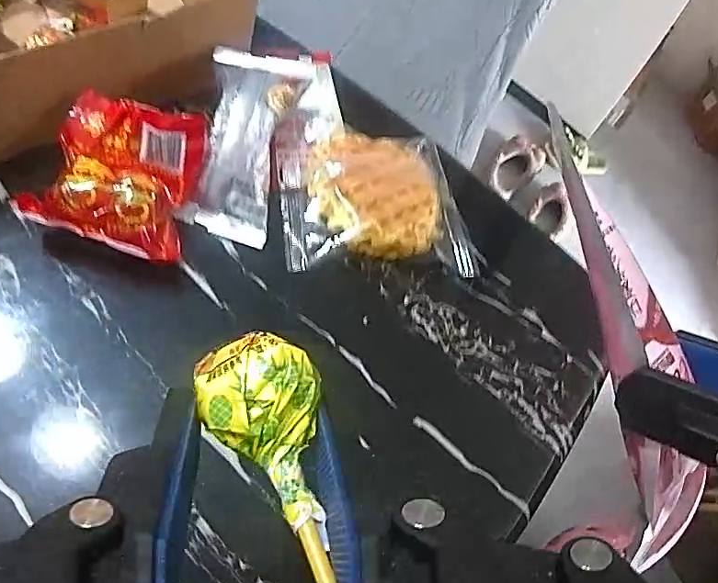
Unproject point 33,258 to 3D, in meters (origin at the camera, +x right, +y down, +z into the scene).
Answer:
(-0.179, -0.017, 0.275)

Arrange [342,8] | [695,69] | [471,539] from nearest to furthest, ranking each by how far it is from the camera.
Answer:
[471,539] < [342,8] < [695,69]

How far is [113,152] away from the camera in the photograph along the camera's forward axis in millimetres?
290

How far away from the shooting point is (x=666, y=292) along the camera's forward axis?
1.528 meters

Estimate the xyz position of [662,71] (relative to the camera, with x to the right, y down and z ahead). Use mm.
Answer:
(1466, -974, 2226)

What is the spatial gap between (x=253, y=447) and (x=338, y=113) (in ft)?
1.044

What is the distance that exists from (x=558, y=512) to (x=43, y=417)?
1088 millimetres

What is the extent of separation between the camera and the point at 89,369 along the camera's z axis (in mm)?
259

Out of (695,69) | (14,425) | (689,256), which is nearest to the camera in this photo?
(14,425)

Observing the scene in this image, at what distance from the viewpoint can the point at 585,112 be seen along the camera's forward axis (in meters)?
1.600

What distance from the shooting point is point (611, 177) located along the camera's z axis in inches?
66.54

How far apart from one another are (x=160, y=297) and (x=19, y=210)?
0.091 metres

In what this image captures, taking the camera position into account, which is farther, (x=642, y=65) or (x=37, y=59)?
(x=642, y=65)

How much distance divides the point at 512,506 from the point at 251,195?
23.2cm

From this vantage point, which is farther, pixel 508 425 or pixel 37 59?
pixel 508 425

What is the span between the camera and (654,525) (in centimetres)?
14.0

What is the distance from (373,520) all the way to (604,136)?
6.542ft

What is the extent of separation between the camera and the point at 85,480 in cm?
23.3

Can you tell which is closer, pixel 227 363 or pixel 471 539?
pixel 471 539

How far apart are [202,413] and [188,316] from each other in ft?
0.630

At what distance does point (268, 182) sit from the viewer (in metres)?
0.320

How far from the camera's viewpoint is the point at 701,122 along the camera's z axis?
2034 millimetres

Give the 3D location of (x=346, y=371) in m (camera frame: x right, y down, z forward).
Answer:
(-0.006, 0.043, 0.304)
